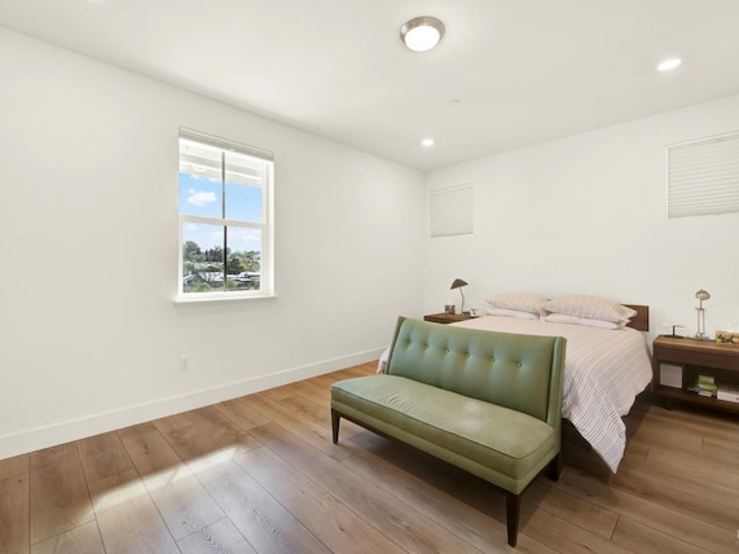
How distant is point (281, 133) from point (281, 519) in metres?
3.19

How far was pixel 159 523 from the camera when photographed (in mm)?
1637

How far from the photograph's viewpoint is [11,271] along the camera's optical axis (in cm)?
218

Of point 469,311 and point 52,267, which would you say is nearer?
point 52,267

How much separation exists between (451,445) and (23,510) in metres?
2.12

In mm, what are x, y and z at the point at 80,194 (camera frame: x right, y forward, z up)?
(-1994, 2399, 567)

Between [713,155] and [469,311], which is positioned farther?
[469,311]

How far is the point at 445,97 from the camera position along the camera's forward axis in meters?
2.97

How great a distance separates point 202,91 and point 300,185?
1.17 meters

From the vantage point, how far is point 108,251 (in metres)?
2.51

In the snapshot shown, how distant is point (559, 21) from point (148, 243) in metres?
3.15

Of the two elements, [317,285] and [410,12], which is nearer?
[410,12]

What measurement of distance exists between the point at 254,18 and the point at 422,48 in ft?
3.40

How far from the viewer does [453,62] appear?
97.1 inches

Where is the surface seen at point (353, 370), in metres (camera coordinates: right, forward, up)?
(-0.18, 4.04, -1.08)

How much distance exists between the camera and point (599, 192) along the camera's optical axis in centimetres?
364

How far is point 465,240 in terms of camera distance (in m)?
4.71

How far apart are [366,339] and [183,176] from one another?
269cm

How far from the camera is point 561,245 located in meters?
3.91

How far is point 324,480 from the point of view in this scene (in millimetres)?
1961

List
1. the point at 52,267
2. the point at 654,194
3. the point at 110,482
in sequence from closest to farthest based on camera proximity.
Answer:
the point at 110,482 < the point at 52,267 < the point at 654,194

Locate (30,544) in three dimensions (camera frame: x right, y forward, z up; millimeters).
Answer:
(-1468, 1502, -1156)

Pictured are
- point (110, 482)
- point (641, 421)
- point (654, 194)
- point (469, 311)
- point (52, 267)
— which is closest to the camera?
point (110, 482)
